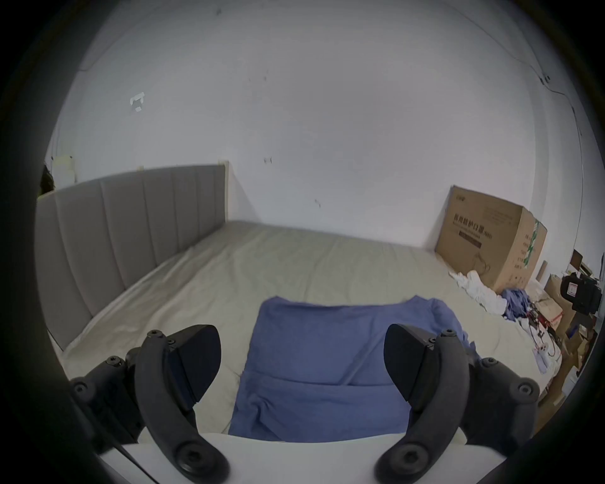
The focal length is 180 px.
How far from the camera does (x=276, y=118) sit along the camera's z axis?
2.911 ft

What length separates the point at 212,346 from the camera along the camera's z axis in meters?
0.079

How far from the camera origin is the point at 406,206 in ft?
3.327

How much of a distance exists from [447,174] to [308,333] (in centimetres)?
127.5

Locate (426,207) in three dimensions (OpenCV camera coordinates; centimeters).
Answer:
(82.5, -23.4, 99.8)

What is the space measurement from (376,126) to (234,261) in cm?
104.0

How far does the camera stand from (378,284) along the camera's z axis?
62.8 cm

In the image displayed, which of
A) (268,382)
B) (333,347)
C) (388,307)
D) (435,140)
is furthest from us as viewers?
(435,140)

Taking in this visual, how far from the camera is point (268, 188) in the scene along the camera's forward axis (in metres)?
1.062

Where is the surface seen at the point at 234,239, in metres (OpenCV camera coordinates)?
(-0.335, -0.013, 0.838)

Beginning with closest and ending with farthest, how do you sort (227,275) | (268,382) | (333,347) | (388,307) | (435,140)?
1. (268,382)
2. (333,347)
3. (388,307)
4. (227,275)
5. (435,140)

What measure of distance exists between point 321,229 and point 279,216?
0.284 meters

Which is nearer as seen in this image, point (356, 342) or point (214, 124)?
point (356, 342)

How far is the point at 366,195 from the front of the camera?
1.019 metres

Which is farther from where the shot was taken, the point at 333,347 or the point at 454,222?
the point at 454,222

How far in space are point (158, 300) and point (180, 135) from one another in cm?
119.1

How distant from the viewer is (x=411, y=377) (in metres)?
0.056

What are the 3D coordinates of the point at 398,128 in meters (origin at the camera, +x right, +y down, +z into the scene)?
(0.576, -0.685, 0.834)

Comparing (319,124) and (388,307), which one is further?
(319,124)

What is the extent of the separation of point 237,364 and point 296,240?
0.695m

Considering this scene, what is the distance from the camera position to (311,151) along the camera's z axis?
0.953 m

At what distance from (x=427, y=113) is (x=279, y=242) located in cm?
123.0

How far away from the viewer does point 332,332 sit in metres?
0.404
